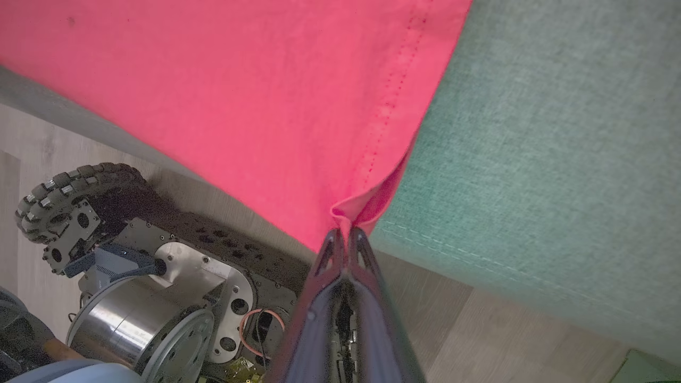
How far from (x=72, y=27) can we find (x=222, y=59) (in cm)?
9.2

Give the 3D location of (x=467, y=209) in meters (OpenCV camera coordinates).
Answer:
(0.053, 0.008, 0.110)

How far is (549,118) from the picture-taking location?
0.294 feet

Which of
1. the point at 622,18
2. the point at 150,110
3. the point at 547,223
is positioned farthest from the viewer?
the point at 150,110

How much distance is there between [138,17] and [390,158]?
0.13 m

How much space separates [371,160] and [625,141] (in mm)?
85

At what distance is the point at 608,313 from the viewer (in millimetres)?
104

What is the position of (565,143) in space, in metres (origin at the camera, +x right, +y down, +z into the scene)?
(0.079, -0.017, 0.090)

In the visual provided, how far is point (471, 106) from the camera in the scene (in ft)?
0.32

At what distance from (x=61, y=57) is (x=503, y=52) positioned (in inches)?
8.15

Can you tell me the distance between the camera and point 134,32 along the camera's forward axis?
0.12m

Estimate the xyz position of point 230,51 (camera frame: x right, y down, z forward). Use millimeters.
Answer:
(-45, -58, 108)

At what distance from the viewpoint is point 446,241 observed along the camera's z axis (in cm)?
11.8

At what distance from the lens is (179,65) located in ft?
0.38

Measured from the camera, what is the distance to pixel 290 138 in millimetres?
113

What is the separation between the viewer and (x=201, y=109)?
0.12 meters

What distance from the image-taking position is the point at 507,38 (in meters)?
0.09

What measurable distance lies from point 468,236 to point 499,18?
82 mm

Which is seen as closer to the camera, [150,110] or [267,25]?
[267,25]

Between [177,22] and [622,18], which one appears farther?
[177,22]

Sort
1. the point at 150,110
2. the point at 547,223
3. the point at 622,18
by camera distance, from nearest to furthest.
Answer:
1. the point at 622,18
2. the point at 547,223
3. the point at 150,110

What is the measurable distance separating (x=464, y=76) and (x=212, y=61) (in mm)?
102

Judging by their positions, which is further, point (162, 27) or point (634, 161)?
point (162, 27)
